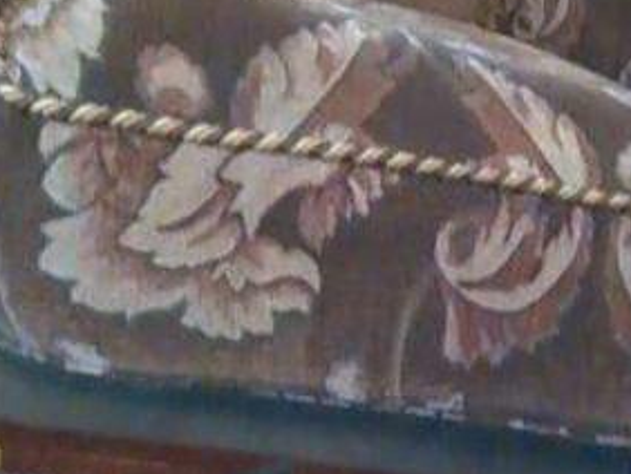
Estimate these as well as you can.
Distance from camera to the sofa at <441, 235>: does it exceed 100 cm? Answer yes or no. -> no
Distance from camera to point <294, 441>: does it exceed 50 cm? Answer yes or no. -> yes
Distance from camera to point <591, 336>: does it exceed 80 cm? Answer yes or no. -> no
Distance from camera to point <236, 65>: does it exceed 20 cm? Answer yes or no. -> yes
Distance from camera to point <7, 367>: does it exceed 40 cm? Answer yes or no. -> yes
Distance from camera to point <558, 271>: does it exceed 100 cm? Answer yes or no. -> no
Distance of point <155, 410> from camera < 30 cm? Answer yes or no. -> no
